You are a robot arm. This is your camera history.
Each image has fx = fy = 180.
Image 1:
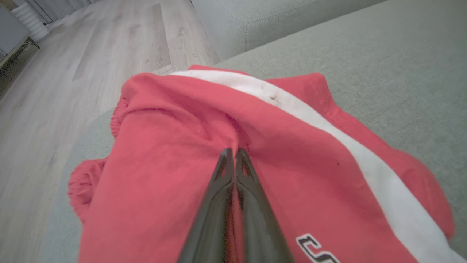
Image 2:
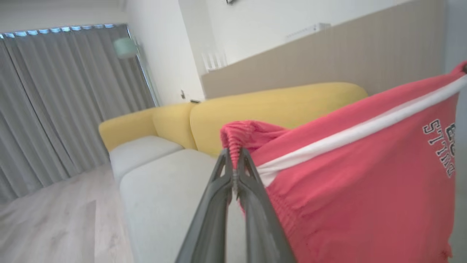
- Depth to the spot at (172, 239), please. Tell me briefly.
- Maybe 53.5 cm.
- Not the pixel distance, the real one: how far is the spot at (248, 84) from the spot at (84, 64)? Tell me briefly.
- Approximately 265.4 cm.
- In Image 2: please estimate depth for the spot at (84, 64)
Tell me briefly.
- Roughly 244.8 cm from the viewpoint.
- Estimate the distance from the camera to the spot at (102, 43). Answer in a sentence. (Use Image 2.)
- It's 254.9 cm away.
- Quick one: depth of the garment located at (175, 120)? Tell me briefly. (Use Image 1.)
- Roughly 12.3 cm.
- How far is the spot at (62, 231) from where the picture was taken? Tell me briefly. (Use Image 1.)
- Approximately 18.3 cm.
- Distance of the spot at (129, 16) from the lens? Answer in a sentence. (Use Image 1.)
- It's roughly 163.0 cm from the lens.
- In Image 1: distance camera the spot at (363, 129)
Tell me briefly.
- Estimated at 14.9 cm.
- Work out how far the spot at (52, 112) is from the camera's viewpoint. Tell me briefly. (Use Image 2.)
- About 229.3 cm from the camera.
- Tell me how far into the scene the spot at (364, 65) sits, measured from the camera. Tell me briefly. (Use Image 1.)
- Roughly 20.3 cm.
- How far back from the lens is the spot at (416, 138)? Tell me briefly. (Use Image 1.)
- Somewhere near 14.7 cm.
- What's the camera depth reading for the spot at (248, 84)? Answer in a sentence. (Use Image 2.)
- I'd estimate 117.6 cm.
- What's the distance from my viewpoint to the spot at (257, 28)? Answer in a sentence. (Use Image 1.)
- I'd estimate 42.8 cm.
